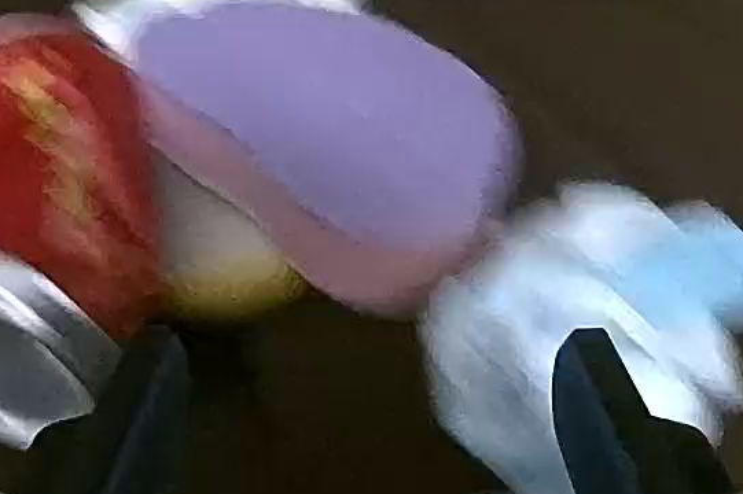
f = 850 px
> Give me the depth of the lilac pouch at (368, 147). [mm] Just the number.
211
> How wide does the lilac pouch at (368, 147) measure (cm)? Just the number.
6.8
